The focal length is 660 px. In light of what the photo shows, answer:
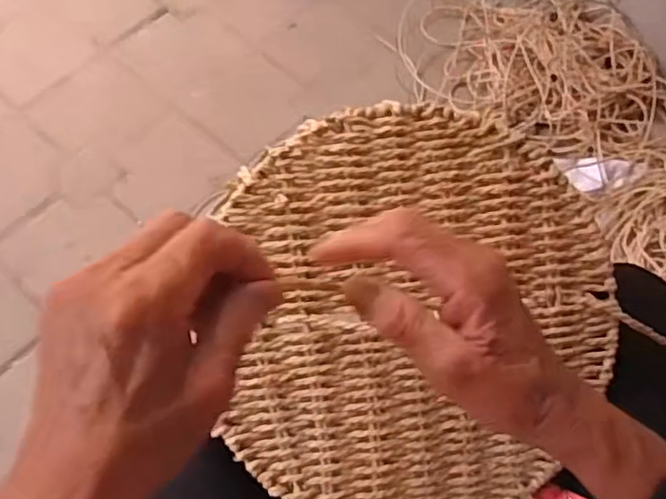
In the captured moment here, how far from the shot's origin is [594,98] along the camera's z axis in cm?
122.9

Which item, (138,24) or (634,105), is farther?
(138,24)

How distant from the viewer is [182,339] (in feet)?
0.836

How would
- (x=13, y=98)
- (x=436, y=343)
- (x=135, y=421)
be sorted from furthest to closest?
(x=13, y=98), (x=436, y=343), (x=135, y=421)

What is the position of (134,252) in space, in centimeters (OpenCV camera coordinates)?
(-7.5, 0.2, 27.0)

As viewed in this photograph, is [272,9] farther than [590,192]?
Yes

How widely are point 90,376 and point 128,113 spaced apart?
112.3 cm

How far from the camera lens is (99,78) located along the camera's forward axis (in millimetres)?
1354

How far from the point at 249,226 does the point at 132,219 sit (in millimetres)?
818

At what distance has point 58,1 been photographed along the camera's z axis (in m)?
1.472

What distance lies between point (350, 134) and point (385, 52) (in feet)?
2.996

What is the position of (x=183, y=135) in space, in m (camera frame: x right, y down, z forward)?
(-0.259, -0.197, 1.251)

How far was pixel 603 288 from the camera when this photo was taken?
1.446ft

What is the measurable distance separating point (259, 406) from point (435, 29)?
1140 mm

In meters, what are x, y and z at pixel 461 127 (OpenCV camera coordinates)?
(0.087, -0.079, 0.437)

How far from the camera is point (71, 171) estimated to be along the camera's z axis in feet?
4.107

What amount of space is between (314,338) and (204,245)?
0.179m

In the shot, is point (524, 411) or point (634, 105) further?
point (634, 105)

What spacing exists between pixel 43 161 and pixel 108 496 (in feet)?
3.690

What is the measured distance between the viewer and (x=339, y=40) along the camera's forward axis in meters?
1.360

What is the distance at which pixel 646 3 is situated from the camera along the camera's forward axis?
117.8 centimetres

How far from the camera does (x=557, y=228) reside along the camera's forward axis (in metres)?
0.441

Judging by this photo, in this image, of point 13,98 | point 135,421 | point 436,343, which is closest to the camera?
point 135,421
